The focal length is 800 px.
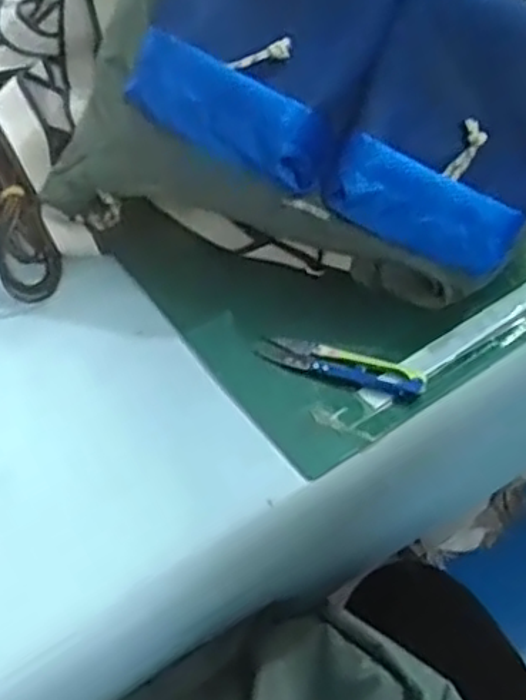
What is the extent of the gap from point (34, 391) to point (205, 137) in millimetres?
215

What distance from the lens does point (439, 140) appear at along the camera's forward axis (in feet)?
1.83

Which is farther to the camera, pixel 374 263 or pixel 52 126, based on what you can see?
pixel 52 126

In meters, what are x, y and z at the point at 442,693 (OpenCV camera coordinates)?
(0.116, 0.221, 0.506)

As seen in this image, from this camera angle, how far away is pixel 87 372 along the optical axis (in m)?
0.58

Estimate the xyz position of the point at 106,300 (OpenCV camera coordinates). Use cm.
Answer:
(-11.7, -3.7, 61.1)

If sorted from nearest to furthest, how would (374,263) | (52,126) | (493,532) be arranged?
(374,263) < (52,126) < (493,532)

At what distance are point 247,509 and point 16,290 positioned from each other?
0.23m

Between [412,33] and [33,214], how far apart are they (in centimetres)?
30.2

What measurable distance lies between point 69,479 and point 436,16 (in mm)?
396

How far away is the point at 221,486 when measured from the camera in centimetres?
52.7

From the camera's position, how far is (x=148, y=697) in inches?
23.87

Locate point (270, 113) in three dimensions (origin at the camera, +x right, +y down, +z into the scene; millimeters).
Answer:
(5, -157, 541)

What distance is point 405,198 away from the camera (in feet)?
1.79

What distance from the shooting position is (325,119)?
0.56 m

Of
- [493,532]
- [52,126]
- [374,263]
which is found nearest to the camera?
[374,263]

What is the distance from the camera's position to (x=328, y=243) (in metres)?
0.59

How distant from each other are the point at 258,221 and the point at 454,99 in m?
0.16

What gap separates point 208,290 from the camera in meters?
0.61

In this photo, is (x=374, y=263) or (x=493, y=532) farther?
(x=493, y=532)

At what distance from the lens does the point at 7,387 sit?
0.58 m

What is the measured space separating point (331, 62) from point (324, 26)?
23 millimetres
